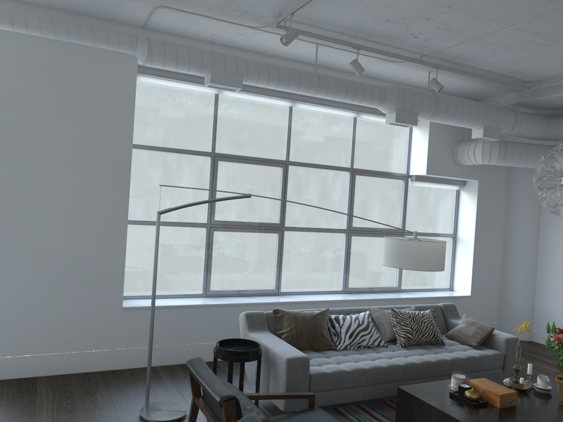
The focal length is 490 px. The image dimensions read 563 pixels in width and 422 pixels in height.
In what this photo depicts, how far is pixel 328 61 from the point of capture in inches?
207

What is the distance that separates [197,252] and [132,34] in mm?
16564

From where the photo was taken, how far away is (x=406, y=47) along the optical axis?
464 cm

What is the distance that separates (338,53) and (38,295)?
3.65 meters

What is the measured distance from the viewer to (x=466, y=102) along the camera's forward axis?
216 inches

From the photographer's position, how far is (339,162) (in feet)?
83.7

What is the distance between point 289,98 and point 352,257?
20.7 m

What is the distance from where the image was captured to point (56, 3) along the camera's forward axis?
4.12 m

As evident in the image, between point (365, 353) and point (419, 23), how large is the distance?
2.84 m

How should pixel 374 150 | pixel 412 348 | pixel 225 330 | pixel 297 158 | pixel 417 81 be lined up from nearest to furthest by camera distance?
pixel 412 348, pixel 225 330, pixel 417 81, pixel 297 158, pixel 374 150

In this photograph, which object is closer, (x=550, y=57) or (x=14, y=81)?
(x=14, y=81)

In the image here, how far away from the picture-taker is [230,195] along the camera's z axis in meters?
21.2

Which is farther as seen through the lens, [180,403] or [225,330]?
[225,330]

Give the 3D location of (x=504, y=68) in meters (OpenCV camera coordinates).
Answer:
(2.32, -1.49, 5.08)

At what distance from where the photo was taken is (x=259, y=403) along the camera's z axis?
4.04 m

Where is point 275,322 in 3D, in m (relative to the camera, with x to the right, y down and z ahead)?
(-0.05, 0.99, 4.33)

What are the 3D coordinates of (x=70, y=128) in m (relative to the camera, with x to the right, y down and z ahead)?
(-1.88, -0.73, 4.35)

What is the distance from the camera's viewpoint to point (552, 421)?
306 centimetres

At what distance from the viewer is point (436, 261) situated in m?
3.30

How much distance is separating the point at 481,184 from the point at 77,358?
5.37 m

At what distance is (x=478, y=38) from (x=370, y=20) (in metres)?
1.03

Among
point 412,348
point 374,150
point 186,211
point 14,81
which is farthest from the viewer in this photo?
point 374,150

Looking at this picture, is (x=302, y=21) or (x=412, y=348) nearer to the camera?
(x=302, y=21)
